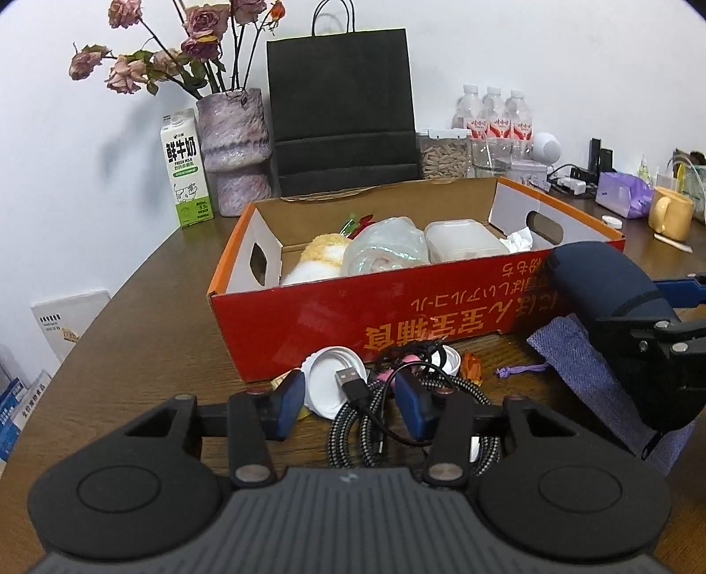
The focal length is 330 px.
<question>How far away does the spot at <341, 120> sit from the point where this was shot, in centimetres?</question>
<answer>About 52.1 centimetres.</answer>
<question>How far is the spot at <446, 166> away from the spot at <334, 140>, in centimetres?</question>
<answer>Around 21.8 centimetres.</answer>
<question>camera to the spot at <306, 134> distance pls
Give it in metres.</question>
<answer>0.529 metres.</answer>
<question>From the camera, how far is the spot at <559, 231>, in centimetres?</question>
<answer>It's 29.4 centimetres away.</answer>
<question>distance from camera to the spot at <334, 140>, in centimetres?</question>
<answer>Estimated at 53.6 centimetres.</answer>
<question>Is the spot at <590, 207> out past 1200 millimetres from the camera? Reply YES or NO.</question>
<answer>NO</answer>
